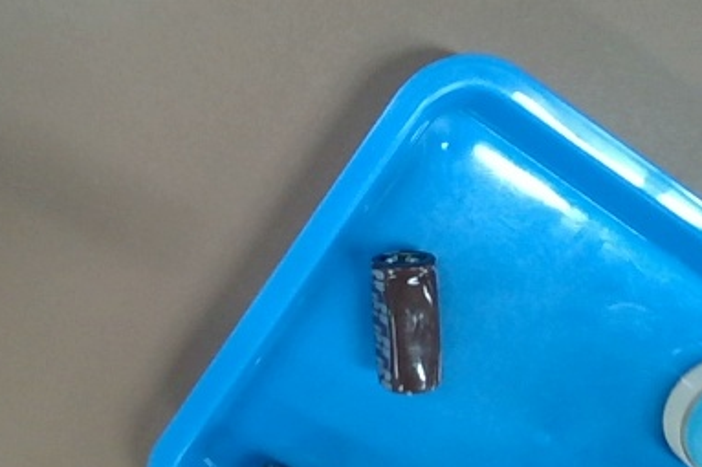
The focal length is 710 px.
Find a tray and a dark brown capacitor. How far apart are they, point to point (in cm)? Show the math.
Tray: at (594, 281), depth ≈ 33.8 cm
Dark brown capacitor: at (407, 332), depth ≈ 31.7 cm
Difference across the image ≈ 9.7 cm
Depth difference = 33.8 − 31.7 = 2.1 cm
Total distance = √(difference across the image² + depth difference²) = √(9.7² + 2.1²) = 9.9 cm
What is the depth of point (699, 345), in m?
0.345
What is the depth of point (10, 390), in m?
0.364
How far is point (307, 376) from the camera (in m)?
0.355
